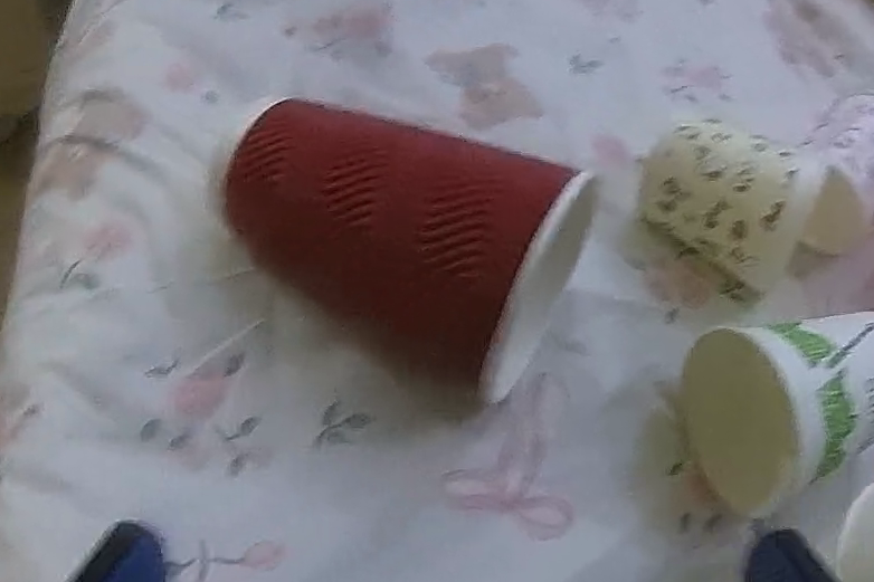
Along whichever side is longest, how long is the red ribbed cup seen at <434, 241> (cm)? 13.4 cm
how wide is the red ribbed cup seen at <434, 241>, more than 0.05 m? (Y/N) Y
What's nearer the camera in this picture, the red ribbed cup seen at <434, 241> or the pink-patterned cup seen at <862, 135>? the red ribbed cup
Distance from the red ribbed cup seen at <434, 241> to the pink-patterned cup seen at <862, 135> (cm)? 22.0 cm
